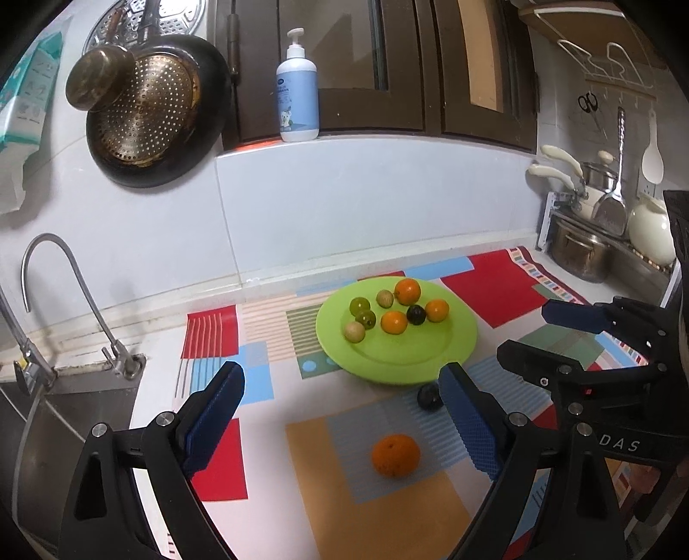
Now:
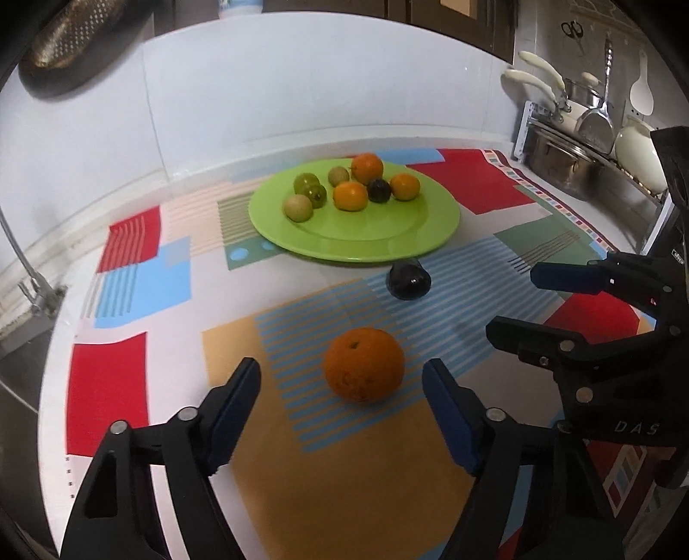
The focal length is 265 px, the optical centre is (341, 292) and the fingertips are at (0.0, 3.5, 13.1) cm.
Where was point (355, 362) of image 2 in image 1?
[390, 456]
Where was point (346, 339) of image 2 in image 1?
[386, 441]
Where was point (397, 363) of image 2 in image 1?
[417, 457]
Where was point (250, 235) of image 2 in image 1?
[316, 349]
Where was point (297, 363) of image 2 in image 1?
[354, 451]
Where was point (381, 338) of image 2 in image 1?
[409, 443]
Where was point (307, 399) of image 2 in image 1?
[360, 473]
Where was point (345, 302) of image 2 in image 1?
[388, 413]
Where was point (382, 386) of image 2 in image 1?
[405, 469]
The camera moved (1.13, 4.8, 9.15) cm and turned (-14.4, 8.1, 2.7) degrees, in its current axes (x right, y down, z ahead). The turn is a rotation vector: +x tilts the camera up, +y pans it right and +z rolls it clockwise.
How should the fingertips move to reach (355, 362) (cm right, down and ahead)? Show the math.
Same point in image 1: (390, 456)
Lens distortion: too large to triangulate
Depth ≈ 12.1 cm
Right of the camera = (x − centre x) × depth ÷ focal length = (355 − 341) × 12.1 ÷ 265 = 0.6 cm
Down from the camera = (y − centre y) × depth ÷ focal length = (362 − 292) × 12.1 ÷ 265 = 3.2 cm
Offset = (right, down, depth) − fingertips = (0.6, 3.2, 12.1) − (0.0, 3.5, 13.1) = (0.6, -0.3, -1.0) cm
Between the fingers? yes
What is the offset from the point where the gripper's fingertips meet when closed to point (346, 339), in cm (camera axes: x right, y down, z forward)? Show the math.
Same point in image 1: (386, 441)
Lens distortion: too large to triangulate
Depth ≈ 13.3 cm
Right of the camera = (x − centre x) × depth ÷ focal length = (346 − 341) × 13.3 ÷ 265 = 0.3 cm
Down from the camera = (y − centre y) × depth ÷ focal length = (339 − 292) × 13.3 ÷ 265 = 2.4 cm
Offset = (right, down, depth) − fingertips = (0.3, 2.4, 13.3) − (0.0, 3.5, 13.1) = (0.3, -1.1, 0.2) cm
Between the fingers? maybe
